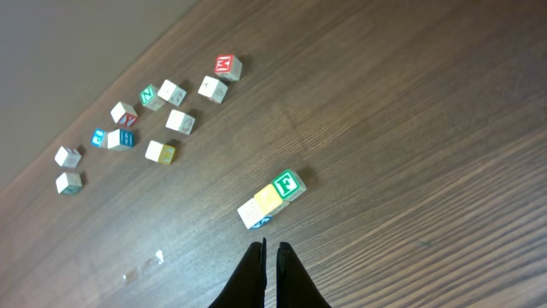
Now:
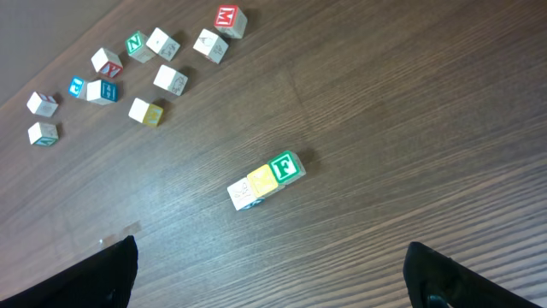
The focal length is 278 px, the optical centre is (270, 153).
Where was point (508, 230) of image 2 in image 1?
[493, 216]
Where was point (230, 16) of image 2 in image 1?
[227, 63]
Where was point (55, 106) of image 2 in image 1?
[79, 157]
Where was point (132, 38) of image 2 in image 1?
[145, 91]
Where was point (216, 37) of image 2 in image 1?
[217, 81]
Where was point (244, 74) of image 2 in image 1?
[244, 110]
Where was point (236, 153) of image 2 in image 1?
[243, 179]
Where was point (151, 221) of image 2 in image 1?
[170, 251]
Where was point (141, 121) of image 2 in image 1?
[156, 160]
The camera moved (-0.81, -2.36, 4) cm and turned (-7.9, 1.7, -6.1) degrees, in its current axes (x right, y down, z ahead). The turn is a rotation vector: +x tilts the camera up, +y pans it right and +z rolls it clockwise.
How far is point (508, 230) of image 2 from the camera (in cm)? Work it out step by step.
In image 1: (493, 216)
Lens distortion: small
With the camera's turn undone = (493, 216) rotated by (7.9, -1.7, 6.1) degrees = (469, 197)
Shift in x = 469 − 508 = -39 px
Pixels from centre = 469 − 270 = 199 px
Depth = (focal length × move right − pixels from centre × move ahead) ÷ shift = (278 × (-0.81) − 199 × 4) ÷ (-39) = (-225.18 − 796) ÷ (-39) = -1021.18 ÷ (-39) = 26.2 cm
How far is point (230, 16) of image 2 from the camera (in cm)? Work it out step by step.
In image 1: (227, 63)
Lens distortion: small
With the camera's turn undone = (227, 63) rotated by (7.9, -1.7, 6.1) degrees = (228, 13)
Shift in y = 13 − 16 = -3 px, too small to triangulate
Depth by eye ≈ 36.5 cm
